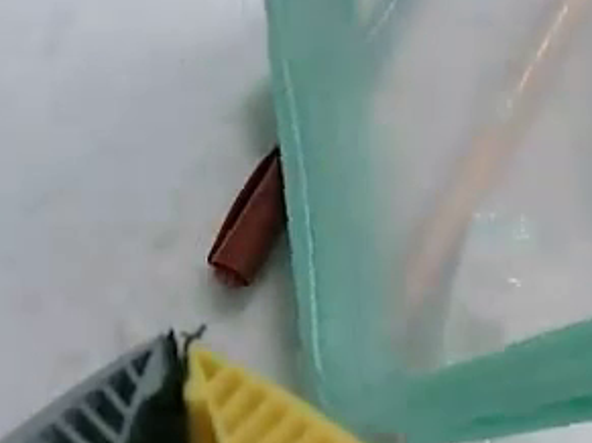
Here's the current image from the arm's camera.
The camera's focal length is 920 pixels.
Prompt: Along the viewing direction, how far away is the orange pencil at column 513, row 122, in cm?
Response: 24.1 cm

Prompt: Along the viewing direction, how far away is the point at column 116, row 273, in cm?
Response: 23.8 cm

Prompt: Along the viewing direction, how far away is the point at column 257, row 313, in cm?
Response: 22.9 cm

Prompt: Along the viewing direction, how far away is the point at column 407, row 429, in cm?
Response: 19.2 cm

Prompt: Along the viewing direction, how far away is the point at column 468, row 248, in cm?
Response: 22.7 cm

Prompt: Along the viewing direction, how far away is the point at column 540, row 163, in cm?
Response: 23.5 cm

